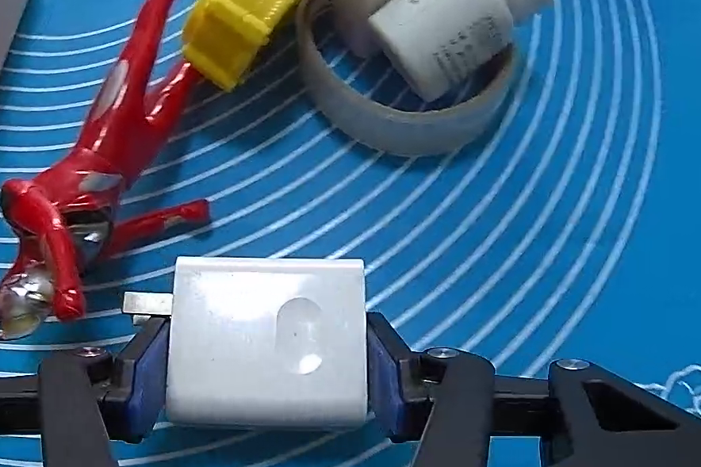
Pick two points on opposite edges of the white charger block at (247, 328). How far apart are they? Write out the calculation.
Actual size: about 3.7 cm
Endpoints: (246, 426), (249, 258)
Size in pixels = sqrt((249 - 246)^2 + (426 - 258)^2) = 168 px
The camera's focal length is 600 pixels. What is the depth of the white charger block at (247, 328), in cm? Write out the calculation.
Distance = focal length * actual size / size in pixels = 600 * 3.7 / 168 = 13.2 cm
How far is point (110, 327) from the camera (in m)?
0.18
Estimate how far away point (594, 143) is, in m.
0.20
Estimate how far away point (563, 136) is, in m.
0.20
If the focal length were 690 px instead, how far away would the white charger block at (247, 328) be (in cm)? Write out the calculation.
Distance = focal length * actual size / size in pixels = 690 * 3.7 / 168 = 15.2 cm
